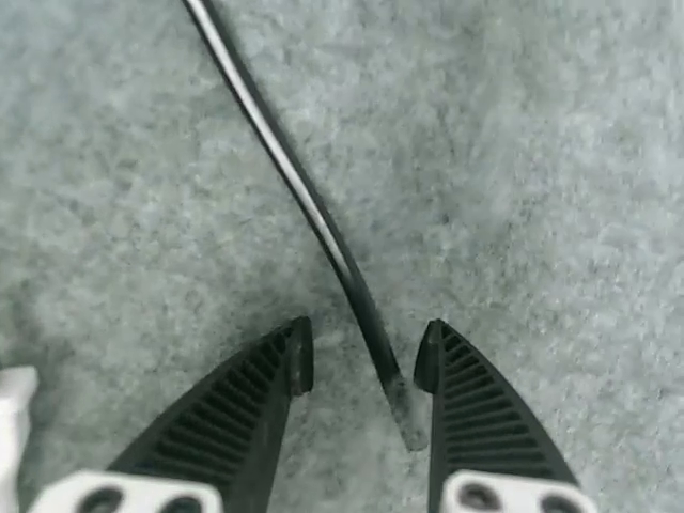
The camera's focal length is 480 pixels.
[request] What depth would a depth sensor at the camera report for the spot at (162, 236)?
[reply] about 111 mm
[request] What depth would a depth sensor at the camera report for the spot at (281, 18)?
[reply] about 110 mm
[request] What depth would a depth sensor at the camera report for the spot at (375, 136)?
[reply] about 122 mm
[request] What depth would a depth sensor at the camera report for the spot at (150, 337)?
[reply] about 114 mm
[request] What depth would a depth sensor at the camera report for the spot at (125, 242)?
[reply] about 109 mm
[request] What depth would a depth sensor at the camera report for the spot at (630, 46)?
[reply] about 143 mm
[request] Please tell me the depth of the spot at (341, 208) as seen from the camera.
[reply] about 122 mm
